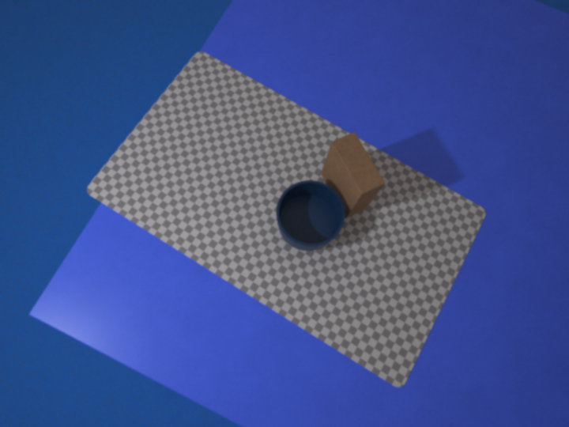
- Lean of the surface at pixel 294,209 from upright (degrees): 90
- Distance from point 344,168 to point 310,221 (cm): 13
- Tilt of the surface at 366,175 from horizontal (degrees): 0
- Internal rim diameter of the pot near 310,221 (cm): 11
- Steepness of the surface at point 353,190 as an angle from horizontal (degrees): 90
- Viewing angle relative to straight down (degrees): 17
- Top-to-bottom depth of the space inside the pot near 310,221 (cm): 5
